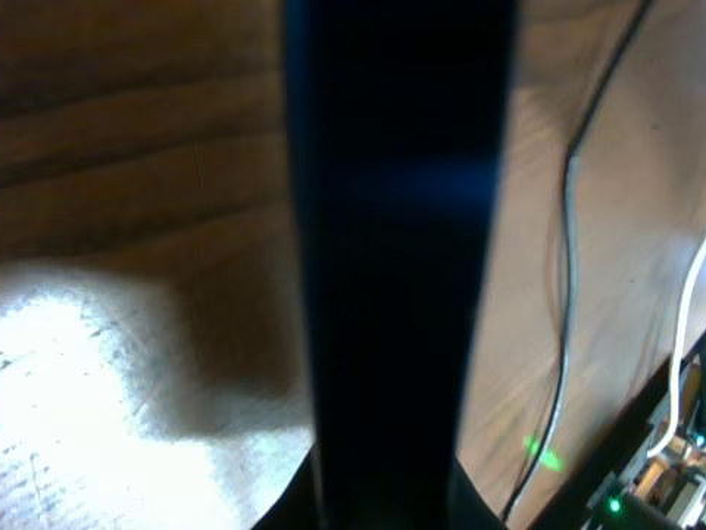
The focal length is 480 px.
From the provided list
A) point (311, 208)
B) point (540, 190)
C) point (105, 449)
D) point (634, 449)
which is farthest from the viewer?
point (634, 449)

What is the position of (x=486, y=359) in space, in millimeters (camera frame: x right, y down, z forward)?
(65, 46, 228)

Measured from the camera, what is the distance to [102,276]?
0.338ft

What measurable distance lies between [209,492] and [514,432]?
20.5cm

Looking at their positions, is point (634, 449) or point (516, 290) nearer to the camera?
point (516, 290)

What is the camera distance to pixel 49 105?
87mm

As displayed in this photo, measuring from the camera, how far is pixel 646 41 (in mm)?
217

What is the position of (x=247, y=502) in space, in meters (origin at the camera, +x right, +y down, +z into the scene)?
(-0.034, 0.077, 0.156)

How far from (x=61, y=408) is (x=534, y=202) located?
18.2 centimetres

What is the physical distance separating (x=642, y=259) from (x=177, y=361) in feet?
1.063

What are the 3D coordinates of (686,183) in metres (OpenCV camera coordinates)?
(0.243, -0.060, 0.331)

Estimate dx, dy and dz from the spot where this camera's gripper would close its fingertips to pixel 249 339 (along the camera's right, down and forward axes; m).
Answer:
(-0.034, -0.013, 0.038)

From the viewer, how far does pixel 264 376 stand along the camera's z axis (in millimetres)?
141

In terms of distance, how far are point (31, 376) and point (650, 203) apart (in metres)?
0.333

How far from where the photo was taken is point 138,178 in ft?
0.329

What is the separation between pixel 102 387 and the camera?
0.112m

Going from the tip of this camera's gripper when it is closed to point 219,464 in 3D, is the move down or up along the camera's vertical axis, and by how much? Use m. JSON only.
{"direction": "down", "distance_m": 0.025}

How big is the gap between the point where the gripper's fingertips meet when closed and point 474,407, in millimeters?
159

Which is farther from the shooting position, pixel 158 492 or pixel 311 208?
pixel 158 492

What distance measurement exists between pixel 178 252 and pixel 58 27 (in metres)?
0.048

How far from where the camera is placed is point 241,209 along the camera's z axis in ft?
0.385

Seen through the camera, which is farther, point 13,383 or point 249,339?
point 249,339

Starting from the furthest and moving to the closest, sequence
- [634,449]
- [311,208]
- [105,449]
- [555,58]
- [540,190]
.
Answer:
[634,449]
[540,190]
[555,58]
[105,449]
[311,208]

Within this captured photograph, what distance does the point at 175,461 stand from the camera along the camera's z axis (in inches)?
5.22

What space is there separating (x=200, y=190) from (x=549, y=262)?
0.182m

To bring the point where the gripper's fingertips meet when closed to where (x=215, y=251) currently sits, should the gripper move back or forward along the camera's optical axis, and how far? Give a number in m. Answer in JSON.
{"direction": "forward", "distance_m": 0.022}

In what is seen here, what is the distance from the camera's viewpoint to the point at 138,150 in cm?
9.8
